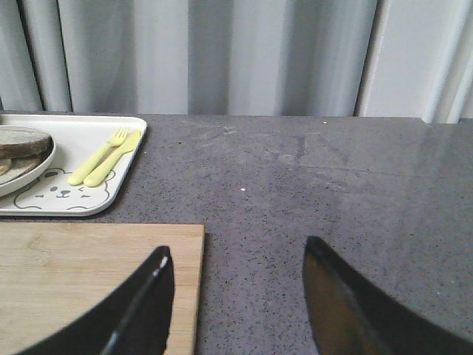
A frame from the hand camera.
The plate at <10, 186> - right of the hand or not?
no
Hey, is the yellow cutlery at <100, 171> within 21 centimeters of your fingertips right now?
no
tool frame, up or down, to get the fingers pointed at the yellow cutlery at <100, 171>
down
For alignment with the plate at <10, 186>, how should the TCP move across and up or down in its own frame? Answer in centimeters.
27.5 centimeters left, 10.4 centimeters down
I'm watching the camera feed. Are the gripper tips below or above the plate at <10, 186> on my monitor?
below
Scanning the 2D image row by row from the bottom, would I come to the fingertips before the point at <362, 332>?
no
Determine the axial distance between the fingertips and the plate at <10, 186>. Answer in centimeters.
~30.7 centimeters
